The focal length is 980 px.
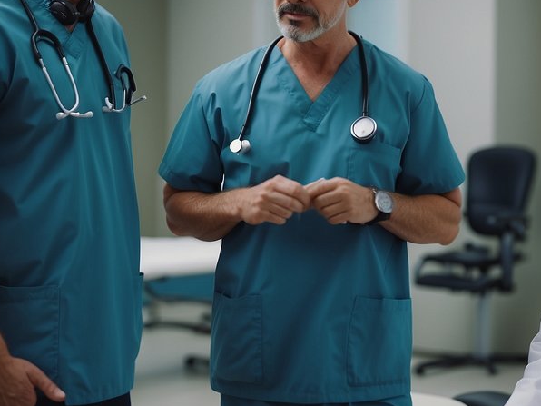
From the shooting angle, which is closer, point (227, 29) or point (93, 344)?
point (93, 344)

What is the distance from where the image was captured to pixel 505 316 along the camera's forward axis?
5729 millimetres

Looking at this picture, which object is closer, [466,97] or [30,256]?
[30,256]

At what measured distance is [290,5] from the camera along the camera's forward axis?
1.73 metres

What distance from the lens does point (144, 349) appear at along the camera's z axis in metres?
5.76

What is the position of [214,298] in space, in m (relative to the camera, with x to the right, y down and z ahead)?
(-0.10, 0.18, 1.85)

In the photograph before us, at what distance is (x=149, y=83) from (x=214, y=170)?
18.9 ft

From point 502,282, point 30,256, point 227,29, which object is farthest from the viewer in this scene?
point 227,29

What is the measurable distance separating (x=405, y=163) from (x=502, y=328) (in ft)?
13.4

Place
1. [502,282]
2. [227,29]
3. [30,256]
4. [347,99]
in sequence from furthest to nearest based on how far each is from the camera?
1. [227,29]
2. [502,282]
3. [347,99]
4. [30,256]

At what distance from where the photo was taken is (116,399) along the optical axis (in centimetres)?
171

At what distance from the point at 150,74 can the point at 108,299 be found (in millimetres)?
6026

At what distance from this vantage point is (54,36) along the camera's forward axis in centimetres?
159

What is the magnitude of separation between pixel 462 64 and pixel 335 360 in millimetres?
4078

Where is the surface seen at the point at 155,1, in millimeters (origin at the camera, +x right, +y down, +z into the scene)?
(-889, -1559, 7491)

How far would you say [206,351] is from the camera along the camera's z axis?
581 cm

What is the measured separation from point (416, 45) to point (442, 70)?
0.24 meters

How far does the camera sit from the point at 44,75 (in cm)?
155

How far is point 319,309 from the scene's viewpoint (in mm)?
1762

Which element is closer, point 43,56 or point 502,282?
point 43,56

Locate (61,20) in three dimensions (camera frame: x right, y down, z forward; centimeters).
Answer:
(-35, -30, 162)

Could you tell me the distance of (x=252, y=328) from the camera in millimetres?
1774

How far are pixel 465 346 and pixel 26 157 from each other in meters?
4.48
